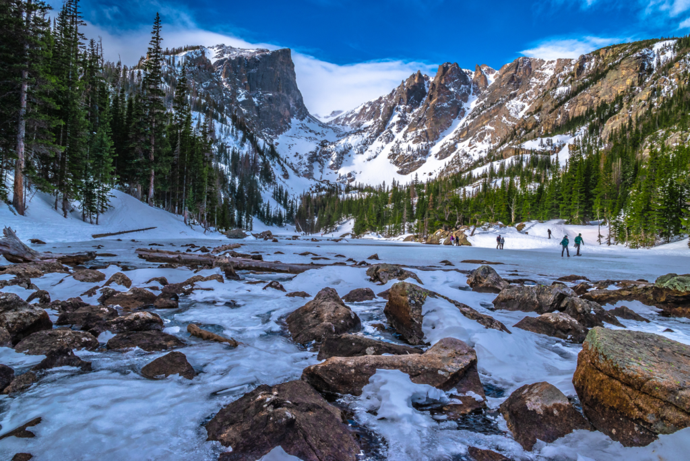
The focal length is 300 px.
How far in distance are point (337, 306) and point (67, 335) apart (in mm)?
4358

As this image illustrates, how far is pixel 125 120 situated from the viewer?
1612 inches

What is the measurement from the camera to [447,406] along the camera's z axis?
3.45 meters

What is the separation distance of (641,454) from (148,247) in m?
23.9

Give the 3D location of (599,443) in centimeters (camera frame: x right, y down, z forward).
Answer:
(226, 189, 268)

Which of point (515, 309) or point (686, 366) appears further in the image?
point (515, 309)

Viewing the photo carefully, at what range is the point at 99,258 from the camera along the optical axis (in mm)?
14289

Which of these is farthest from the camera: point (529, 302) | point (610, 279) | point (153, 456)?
point (610, 279)

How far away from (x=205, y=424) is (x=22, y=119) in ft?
89.8

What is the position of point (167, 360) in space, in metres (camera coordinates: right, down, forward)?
(-2.45, 1.79, 4.17)

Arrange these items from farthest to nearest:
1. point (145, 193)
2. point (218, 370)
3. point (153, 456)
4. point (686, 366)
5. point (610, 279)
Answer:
point (145, 193)
point (610, 279)
point (218, 370)
point (686, 366)
point (153, 456)

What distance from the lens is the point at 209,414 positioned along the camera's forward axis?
3090 millimetres

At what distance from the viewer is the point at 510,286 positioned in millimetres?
8844

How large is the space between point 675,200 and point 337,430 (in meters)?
55.9

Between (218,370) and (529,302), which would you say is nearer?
(218,370)

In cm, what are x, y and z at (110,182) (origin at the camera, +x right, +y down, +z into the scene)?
(-2416, -490, 3116)

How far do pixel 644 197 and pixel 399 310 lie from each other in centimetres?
5530

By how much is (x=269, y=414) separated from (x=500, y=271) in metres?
16.5

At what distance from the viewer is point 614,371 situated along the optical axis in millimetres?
2951

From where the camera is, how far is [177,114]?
159 ft

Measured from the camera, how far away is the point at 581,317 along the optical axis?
6746 millimetres

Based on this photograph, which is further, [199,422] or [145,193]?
[145,193]

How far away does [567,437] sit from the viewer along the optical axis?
2809 millimetres
